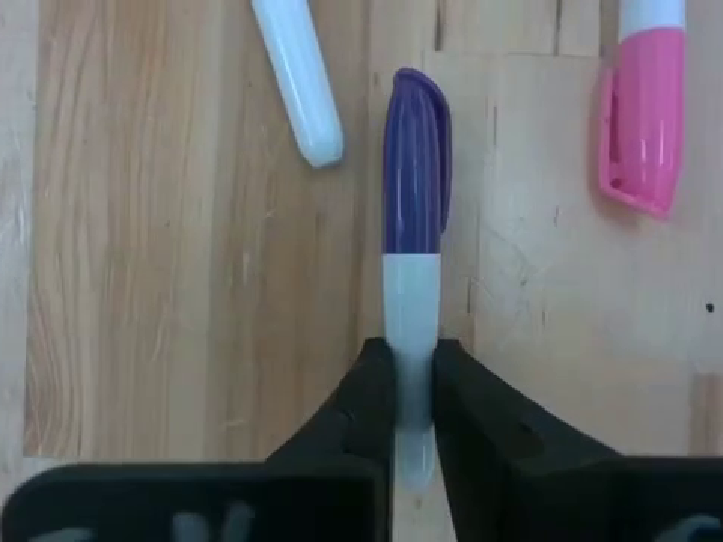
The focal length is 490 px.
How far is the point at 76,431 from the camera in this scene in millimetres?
104

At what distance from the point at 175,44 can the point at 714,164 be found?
113 millimetres

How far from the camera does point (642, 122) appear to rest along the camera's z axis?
0.300 ft

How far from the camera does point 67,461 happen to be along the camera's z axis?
0.104m

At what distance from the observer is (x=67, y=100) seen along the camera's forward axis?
0.333ft

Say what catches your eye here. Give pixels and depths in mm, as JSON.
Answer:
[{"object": "purple cap", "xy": [414, 172], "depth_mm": 92}, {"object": "pink-capped marker", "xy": [642, 104], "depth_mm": 91}]

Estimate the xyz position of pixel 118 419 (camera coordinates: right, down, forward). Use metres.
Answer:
(-0.052, 0.032, 0.104)

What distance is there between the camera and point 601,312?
10.0cm

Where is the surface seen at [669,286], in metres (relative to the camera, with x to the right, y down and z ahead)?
(0.063, 0.003, 0.099)

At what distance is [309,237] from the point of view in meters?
0.101

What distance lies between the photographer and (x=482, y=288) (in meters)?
0.100

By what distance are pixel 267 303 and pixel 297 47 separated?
51 millimetres

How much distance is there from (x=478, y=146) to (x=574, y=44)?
2.8 cm

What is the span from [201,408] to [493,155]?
0.263 feet

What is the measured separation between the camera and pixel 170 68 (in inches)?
3.96
